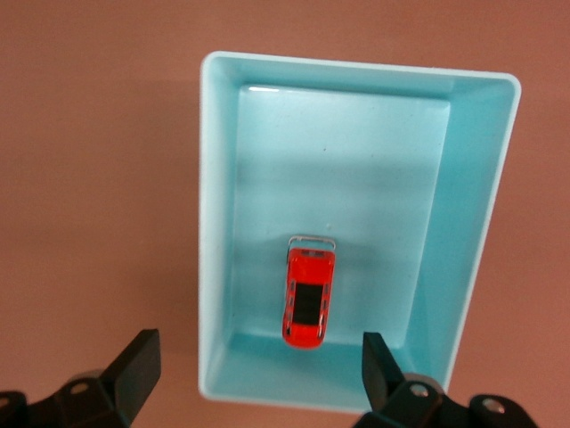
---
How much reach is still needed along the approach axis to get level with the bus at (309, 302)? The bus at (309, 302): 18.6 centimetres.
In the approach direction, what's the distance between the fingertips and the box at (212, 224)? About 15.9 centimetres along the axis.
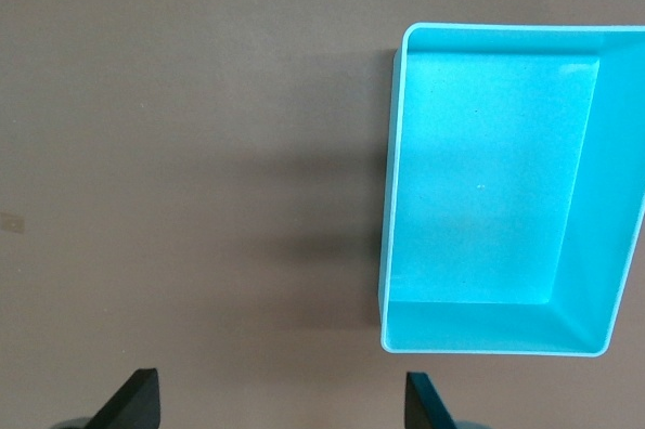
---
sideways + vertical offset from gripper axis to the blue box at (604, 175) About 32.2 centimetres right and 8.6 centimetres up.
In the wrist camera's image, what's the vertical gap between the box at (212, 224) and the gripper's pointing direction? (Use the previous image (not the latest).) I'd say 3.4 centimetres up.
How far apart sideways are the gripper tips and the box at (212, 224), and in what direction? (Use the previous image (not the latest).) 5.6 centimetres left, approximately.
